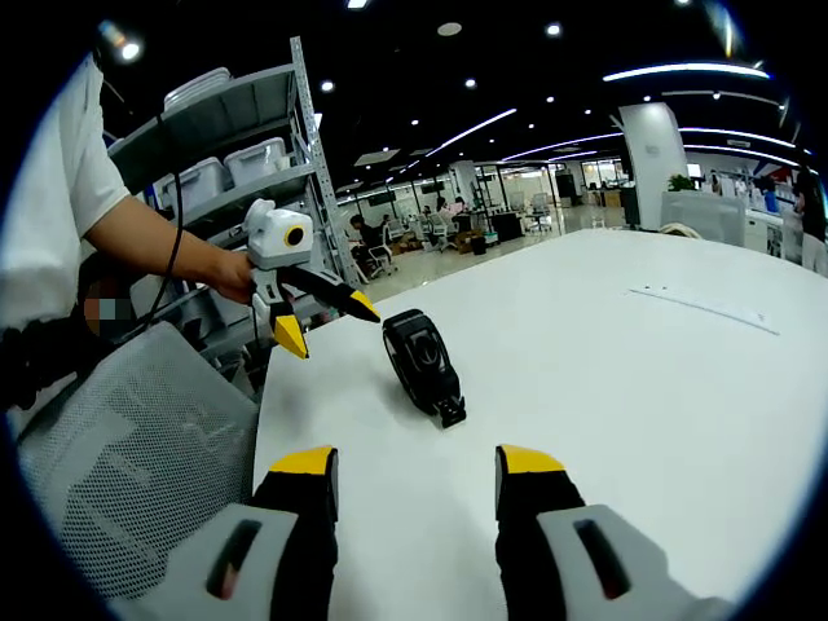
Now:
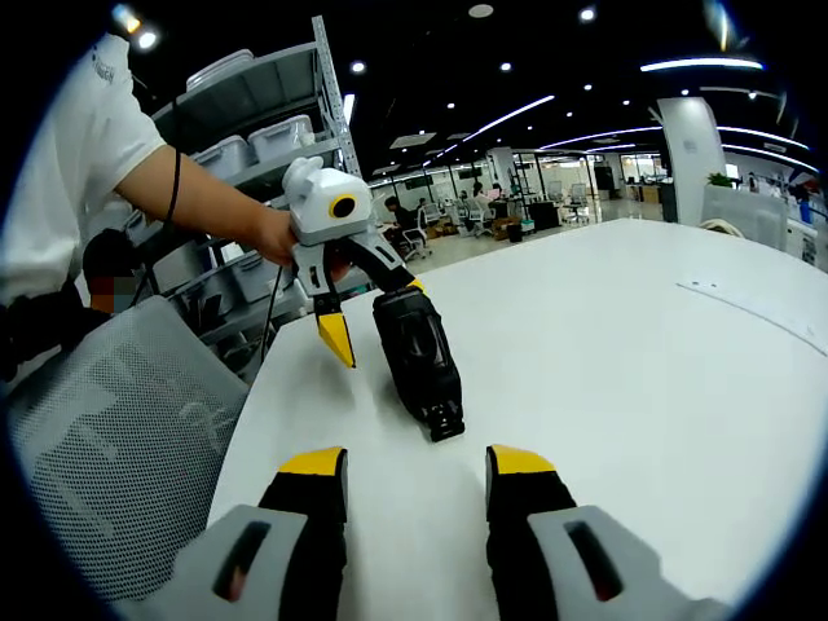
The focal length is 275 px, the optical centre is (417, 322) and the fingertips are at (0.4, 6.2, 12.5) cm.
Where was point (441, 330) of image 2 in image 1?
[442, 343]
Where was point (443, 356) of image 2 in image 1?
[444, 362]
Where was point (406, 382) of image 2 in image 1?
[418, 385]
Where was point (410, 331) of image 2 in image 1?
[422, 346]
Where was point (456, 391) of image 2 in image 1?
[456, 388]
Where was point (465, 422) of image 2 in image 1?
[465, 410]
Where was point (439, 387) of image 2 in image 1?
[445, 386]
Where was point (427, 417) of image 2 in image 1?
[438, 409]
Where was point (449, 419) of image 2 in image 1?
[454, 409]
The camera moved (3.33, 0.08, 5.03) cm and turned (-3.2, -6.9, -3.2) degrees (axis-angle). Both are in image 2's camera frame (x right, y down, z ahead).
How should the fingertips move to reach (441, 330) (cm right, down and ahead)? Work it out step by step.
Match in image 1: (442, 343)
Lens distortion: small
With the camera's turn undone = (442, 343) rotated by (3.2, 6.9, 3.2) degrees = (475, 330)
Shift in x = 475 - 441 = 34 px
Pixels from centre = 475 - 417 = 58 px
Depth = (focal length * move right - pixels from centre * move ahead) / shift = (275 * 3.33 - 58 * 5.03) / 34 = (915.75 - 291.74) / 34 = 624.01 / 34 = 18.4 cm
Right of the camera = (x - centre x) * depth / focal length = (441 - 417) * 18.4 / 275 = 1.6 cm
Down from the camera = (y - centre y) * depth / focal length = (330 - 322) * 18.4 / 275 = 0.5 cm
Offset = (right, down, depth) - fingertips = (1.6, 0.5, 18.4) - (0.4, 6.2, 12.5) = (1.2, -5.7, 5.9) cm
If I closed now, would that point be between the fingertips? no
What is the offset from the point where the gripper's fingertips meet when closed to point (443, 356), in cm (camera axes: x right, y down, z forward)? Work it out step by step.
Match in image 1: (444, 362)
Lens distortion: small
With the camera's turn undone = (444, 362) rotated by (3.2, 6.9, 3.2) degrees = (476, 349)
Shift in x = 476 - 443 = 33 px
Pixels from centre = 476 - 417 = 59 px
Depth = (focal length * move right - pixels from centre * move ahead) / shift = (275 * 3.33 - 59 * 5.03) / 33 = (915.75 - 296.77) / 33 = 618.98 / 33 = 18.8 cm
Right of the camera = (x - centre x) * depth / focal length = (443 - 417) * 18.8 / 275 = 1.8 cm
Down from the camera = (y - centre y) * depth / focal length = (356 - 322) * 18.8 / 275 = 2.3 cm
Offset = (right, down, depth) - fingertips = (1.8, 2.3, 18.8) - (0.4, 6.2, 12.5) = (1.4, -3.9, 6.3) cm
If I closed now, would that point be between the fingertips? no
